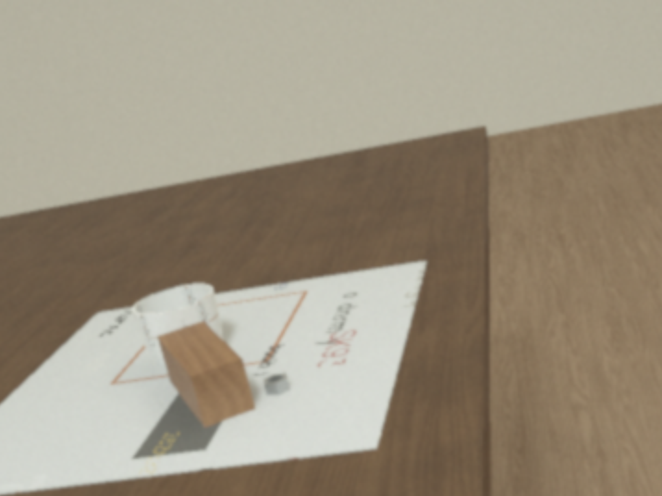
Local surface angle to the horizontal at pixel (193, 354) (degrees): 0
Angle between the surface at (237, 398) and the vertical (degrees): 0
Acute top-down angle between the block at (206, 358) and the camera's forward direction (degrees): 18
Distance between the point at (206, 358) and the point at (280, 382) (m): 0.051
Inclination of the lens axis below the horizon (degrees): 15
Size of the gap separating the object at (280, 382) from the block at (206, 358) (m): 0.013
